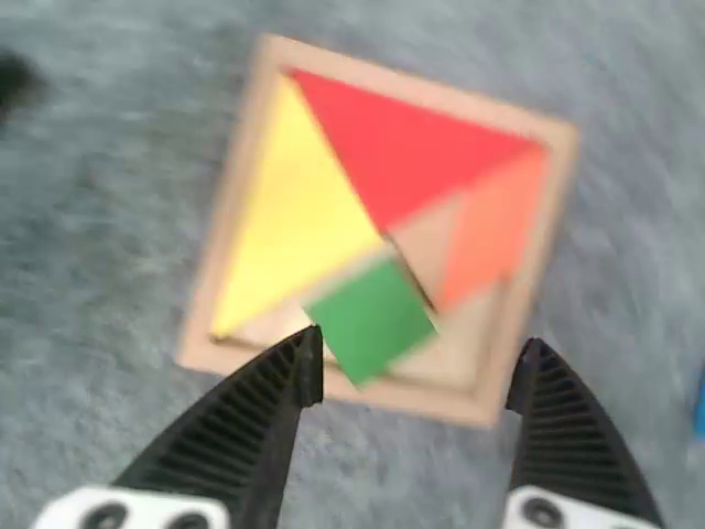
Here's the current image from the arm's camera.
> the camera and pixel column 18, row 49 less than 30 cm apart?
yep
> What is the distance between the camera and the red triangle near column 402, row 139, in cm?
17.4 cm
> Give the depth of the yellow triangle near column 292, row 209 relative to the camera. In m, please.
0.172 m
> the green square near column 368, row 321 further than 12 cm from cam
yep
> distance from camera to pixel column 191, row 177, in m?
0.173 m
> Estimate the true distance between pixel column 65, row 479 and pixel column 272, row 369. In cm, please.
12.5 cm
